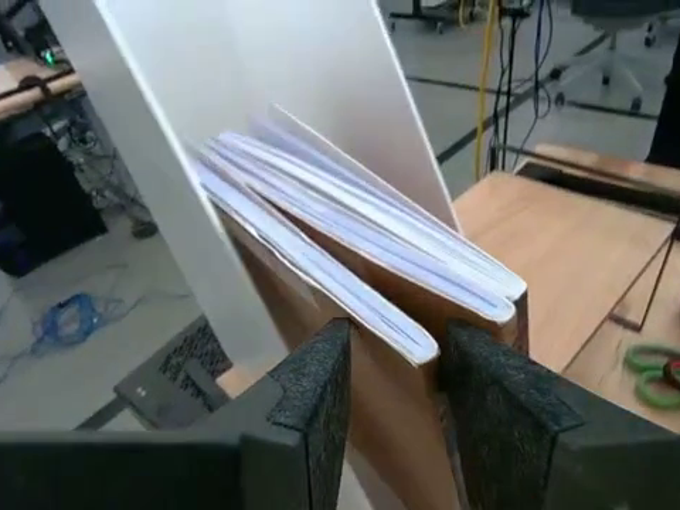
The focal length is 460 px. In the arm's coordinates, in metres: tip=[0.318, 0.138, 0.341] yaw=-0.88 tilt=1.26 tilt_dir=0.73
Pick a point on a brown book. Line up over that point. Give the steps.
Brown book: pixel (370, 306)
Spot straight below the gripper: (401, 339)
Offset right in the image ≈ -0.007 m
Offset up in the image ≈ 0.003 m
Image right, in the arm's axes = (cos(yaw), sin(yaw)) = (cos(-0.88), sin(-0.88)) = (0.637, -0.771)
Image up, in the arm's axes = (-sin(yaw), cos(yaw)) = (0.771, 0.637)
Move = offset right · image right + offset up · image up = -0.007 · (0.637, -0.771) + 0.003 · (0.771, 0.637) = (-0.002, 0.007) m
New position = tip + move = (0.318, 0.138) + (-0.002, 0.007) = (0.316, 0.145) m
Length of the move = √((-0.002)² + 0.007²) = 0.007 m
Lined up before the move (within 0.02 m)? 0.007 < 0.02, so yes
